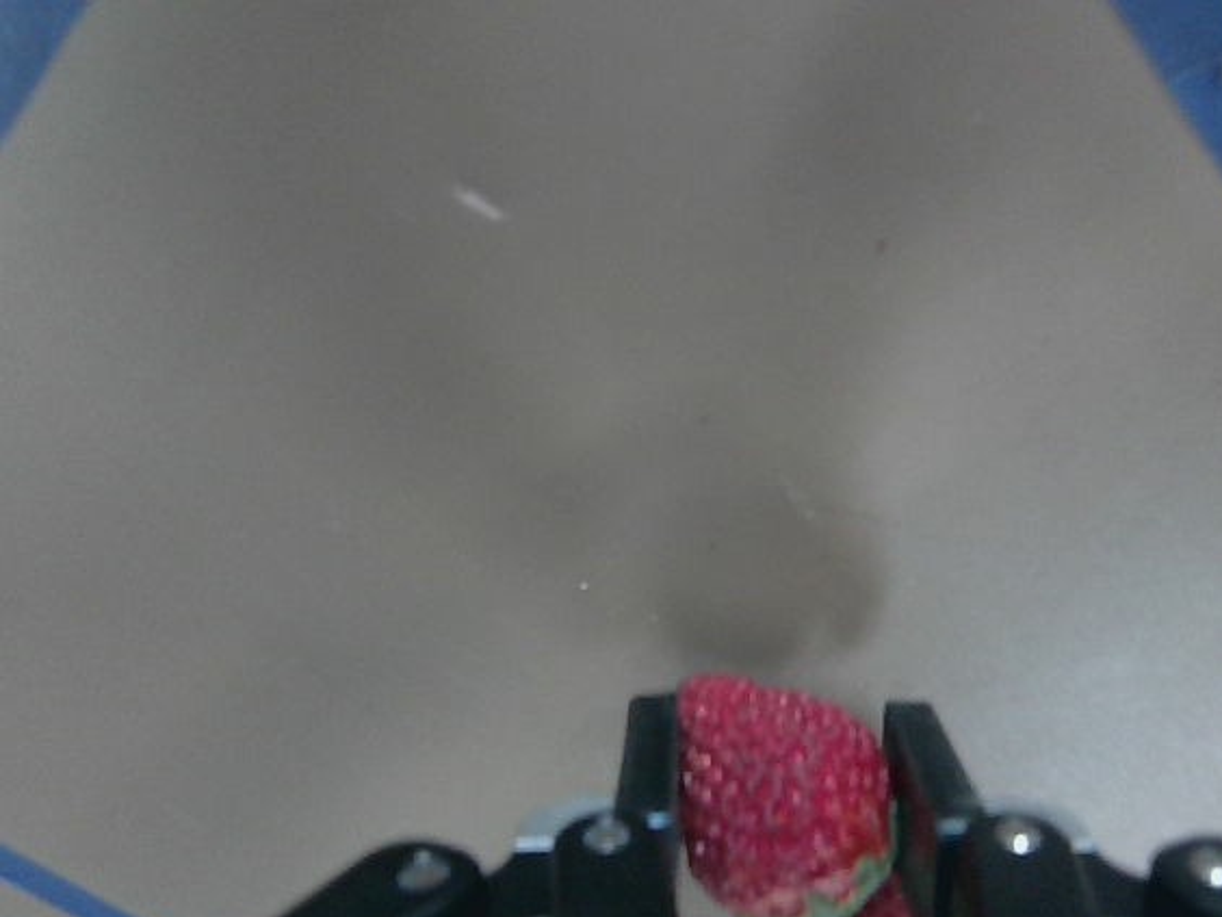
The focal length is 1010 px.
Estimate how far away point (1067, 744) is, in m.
0.16
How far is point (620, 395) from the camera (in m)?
0.14
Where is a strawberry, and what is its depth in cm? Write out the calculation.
Location: (783, 775)
Edge pixels: (698, 877), (891, 839)
Apparent size = √((891 − 698)² + (877 − 839)²) = 197 px
Physical size ≈ 2.7 cm
Depth = focal length × physical size / apparent size = 1010 × 2.7 / 197 = 13.8 cm
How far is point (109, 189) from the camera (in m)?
0.12
